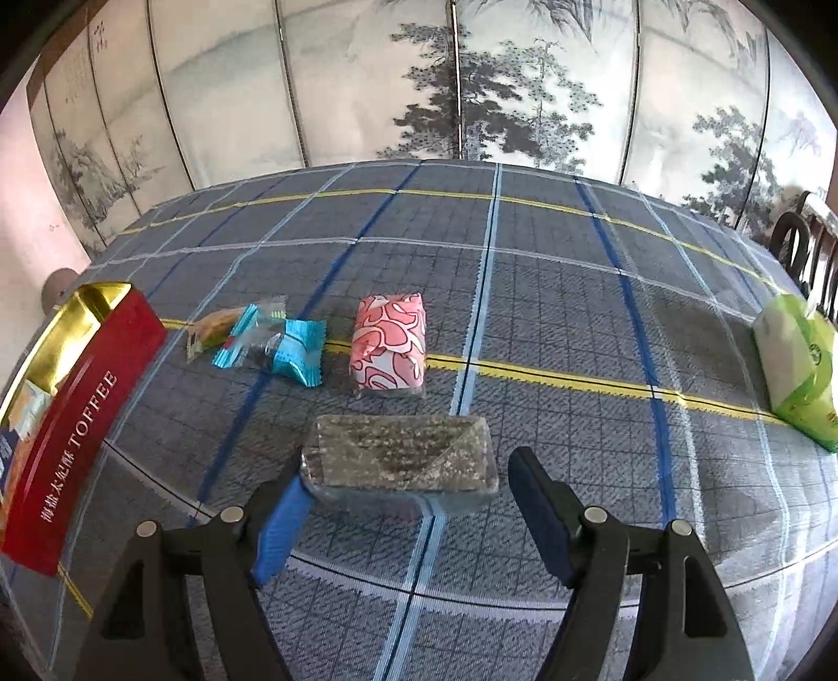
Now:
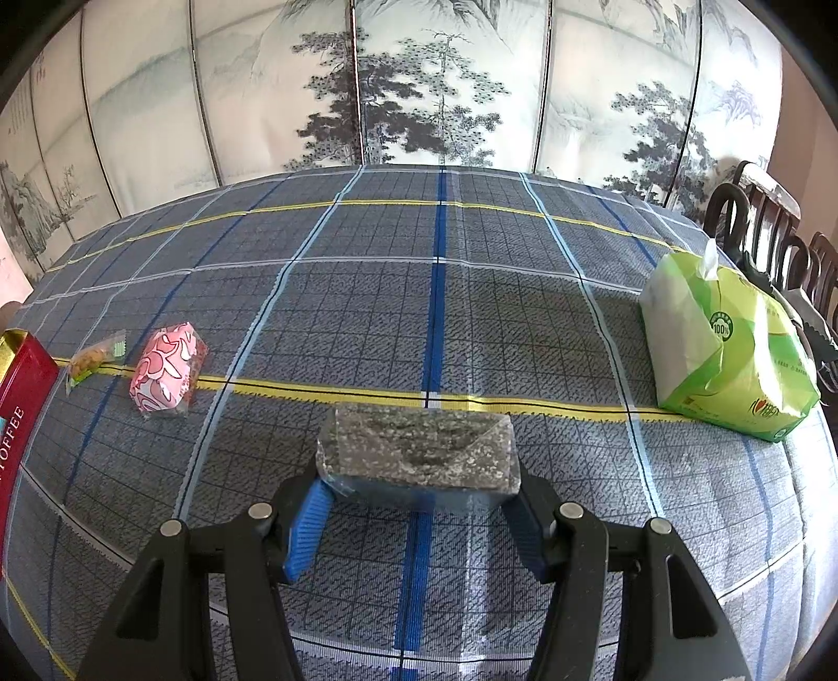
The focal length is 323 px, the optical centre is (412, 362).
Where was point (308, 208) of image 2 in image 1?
[468, 198]
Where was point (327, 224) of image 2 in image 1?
[500, 218]
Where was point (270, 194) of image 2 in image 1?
[412, 176]
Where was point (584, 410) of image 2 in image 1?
[736, 408]
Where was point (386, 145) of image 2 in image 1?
[485, 144]
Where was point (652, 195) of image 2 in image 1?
[725, 217]
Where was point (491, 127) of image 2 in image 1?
[584, 137]
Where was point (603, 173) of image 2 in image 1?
[683, 192]
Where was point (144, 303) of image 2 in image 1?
[298, 267]
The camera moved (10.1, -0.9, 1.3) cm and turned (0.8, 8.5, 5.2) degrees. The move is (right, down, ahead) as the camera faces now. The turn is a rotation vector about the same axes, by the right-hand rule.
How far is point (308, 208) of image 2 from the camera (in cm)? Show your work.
In image 1: (468, 198)
Lens distortion: too large to triangulate
Depth: about 28.1 cm
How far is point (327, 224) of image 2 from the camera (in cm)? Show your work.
In image 1: (500, 218)
Lens distortion: too large to triangulate
Depth: about 25.4 cm
